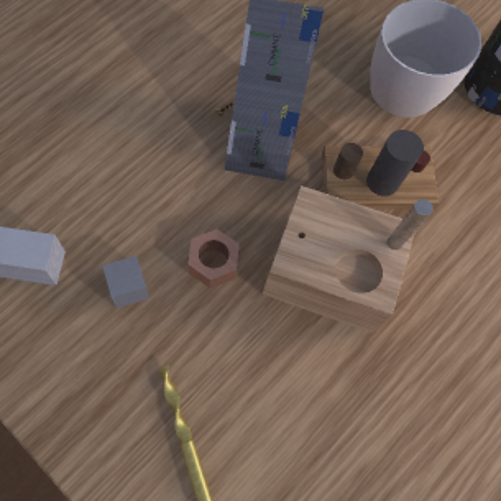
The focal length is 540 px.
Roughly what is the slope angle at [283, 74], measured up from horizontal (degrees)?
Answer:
about 59 degrees
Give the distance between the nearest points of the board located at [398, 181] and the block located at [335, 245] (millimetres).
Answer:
about 17 mm
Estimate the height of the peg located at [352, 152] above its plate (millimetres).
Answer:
about 28 mm
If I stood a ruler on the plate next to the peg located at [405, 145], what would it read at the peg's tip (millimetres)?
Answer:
about 53 mm
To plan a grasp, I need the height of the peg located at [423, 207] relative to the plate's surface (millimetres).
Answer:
about 55 mm
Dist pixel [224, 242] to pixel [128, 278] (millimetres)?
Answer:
about 81 mm
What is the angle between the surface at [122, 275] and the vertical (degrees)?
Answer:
about 90 degrees
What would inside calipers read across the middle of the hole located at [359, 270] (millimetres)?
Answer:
about 34 mm
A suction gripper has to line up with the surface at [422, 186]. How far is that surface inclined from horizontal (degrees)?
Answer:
about 0 degrees
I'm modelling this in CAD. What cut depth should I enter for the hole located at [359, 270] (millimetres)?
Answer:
about 11 mm
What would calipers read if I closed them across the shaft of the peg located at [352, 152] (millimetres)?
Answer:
about 18 mm
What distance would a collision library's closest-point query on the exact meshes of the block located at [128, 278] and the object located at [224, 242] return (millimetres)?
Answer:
about 37 mm
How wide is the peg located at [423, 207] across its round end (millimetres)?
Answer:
about 12 mm
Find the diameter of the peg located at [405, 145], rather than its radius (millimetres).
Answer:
about 28 mm
